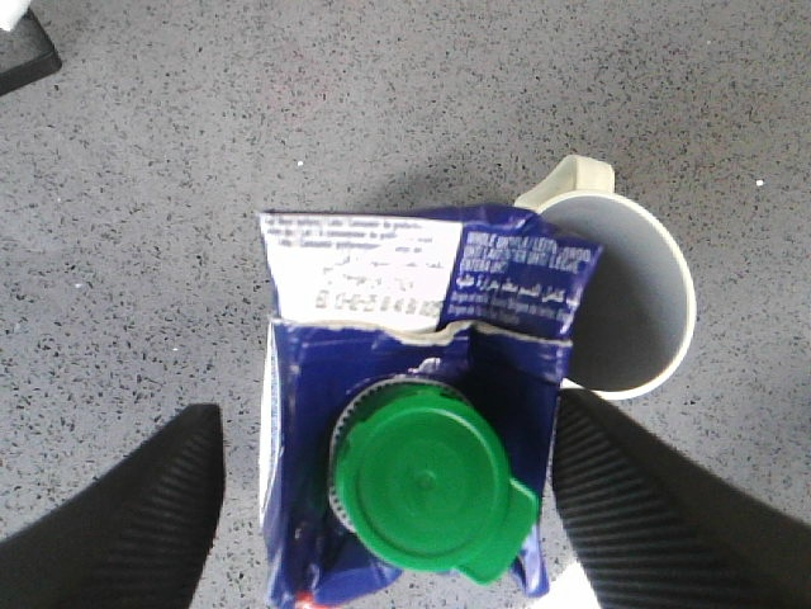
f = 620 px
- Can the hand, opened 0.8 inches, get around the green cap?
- no
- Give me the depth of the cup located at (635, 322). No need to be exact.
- 11 inches
